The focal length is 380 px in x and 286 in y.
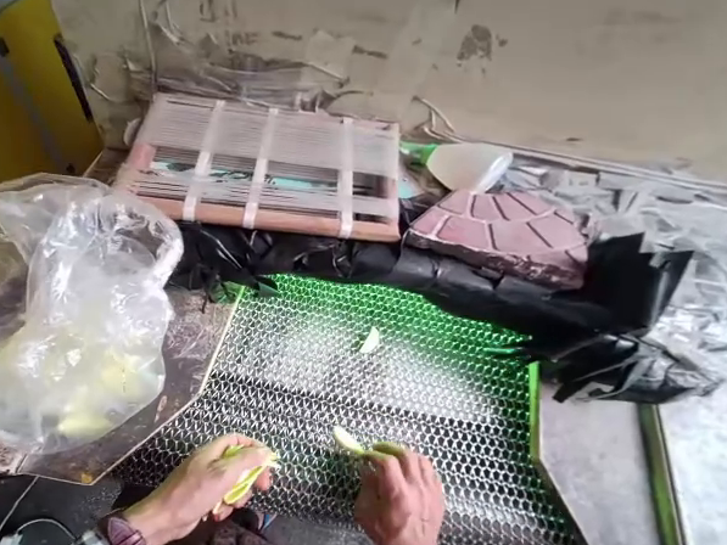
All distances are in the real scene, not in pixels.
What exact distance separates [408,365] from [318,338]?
0.138 metres

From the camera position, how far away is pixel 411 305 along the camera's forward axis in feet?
2.044

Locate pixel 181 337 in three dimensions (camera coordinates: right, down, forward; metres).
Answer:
(-0.229, 0.105, 0.444)

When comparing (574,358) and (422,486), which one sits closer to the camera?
(422,486)

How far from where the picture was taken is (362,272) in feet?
1.413

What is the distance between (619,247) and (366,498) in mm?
420

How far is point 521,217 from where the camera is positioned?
509 mm

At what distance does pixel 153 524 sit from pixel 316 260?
1.143 ft

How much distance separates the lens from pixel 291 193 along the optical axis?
0.475 meters

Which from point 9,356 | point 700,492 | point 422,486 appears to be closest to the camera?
point 9,356

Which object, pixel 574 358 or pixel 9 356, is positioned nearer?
pixel 9 356

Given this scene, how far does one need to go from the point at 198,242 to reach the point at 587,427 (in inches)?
22.40

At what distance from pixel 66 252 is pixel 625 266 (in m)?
0.499

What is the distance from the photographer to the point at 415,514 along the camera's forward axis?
343 mm

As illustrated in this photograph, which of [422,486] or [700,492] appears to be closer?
[422,486]

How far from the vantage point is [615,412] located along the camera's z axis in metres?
0.567

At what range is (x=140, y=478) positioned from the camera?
34.8 centimetres

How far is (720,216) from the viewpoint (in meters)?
0.635

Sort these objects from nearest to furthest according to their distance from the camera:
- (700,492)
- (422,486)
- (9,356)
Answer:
(9,356) < (422,486) < (700,492)

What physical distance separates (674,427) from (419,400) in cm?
31.5

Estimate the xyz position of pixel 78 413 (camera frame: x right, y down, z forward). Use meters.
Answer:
(-0.275, 0.177, 0.296)

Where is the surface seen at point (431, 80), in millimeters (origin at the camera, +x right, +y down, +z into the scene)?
(62, -269, 523)

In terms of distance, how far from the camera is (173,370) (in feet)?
1.360
